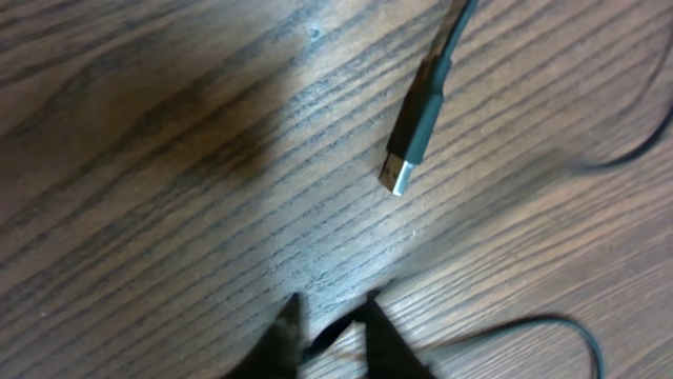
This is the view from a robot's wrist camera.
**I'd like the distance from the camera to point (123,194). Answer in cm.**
11.4 cm

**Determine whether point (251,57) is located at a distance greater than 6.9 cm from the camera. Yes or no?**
Yes

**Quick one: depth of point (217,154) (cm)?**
11.7 cm

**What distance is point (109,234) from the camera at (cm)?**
11.7 cm

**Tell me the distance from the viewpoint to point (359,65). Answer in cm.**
11.8 cm

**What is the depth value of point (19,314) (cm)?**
11.9 cm

